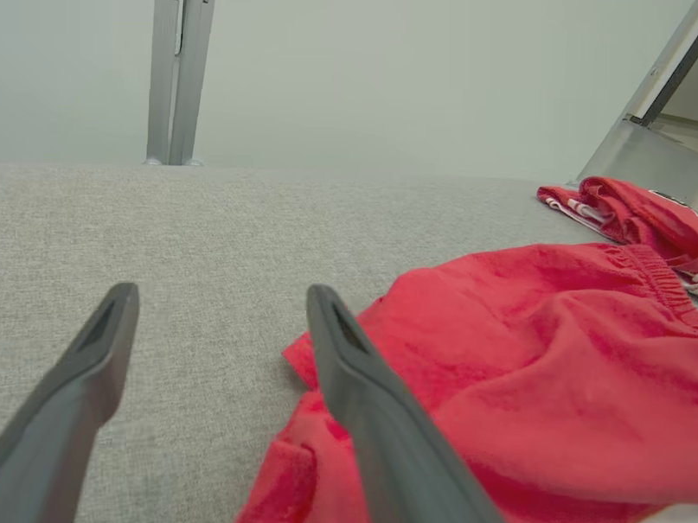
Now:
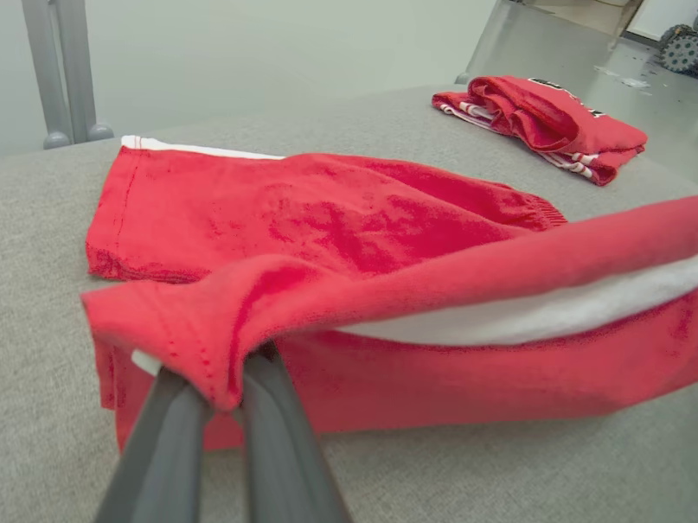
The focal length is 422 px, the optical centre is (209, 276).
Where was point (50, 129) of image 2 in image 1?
[149, 155]
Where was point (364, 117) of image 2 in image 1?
[461, 194]
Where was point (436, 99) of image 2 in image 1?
[542, 192]
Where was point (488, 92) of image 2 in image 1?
[602, 193]
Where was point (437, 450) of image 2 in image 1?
out of view
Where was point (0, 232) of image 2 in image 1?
[80, 221]
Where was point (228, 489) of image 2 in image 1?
out of view
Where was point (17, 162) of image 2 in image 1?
[112, 168]
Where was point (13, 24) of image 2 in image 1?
[139, 57]
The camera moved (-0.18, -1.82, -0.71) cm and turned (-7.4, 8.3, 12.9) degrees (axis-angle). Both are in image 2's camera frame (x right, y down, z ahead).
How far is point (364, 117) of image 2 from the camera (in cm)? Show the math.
Match in image 1: (461, 194)
Lens distortion: small
Corrected for the turn = (461, 194) rotated by (7.4, -8.3, -12.9) degrees = (364, 97)
Disparity in y = 97 - 117 = -20 px
Pixels from centre = 97 - 276 = -179 px
Depth = (focal length · move down - pixels from centre · move ahead) / disparity = (422 · (-1.82) - (-179) · (-0.71)) / (-20) = (-768.04 - 127.09) / (-20) = -895.13 / (-20) = 44.8 cm
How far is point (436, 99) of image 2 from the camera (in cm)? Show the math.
Match in image 1: (542, 192)
Lens distortion: too large to triangulate
Depth by eye ≈ 49.3 cm
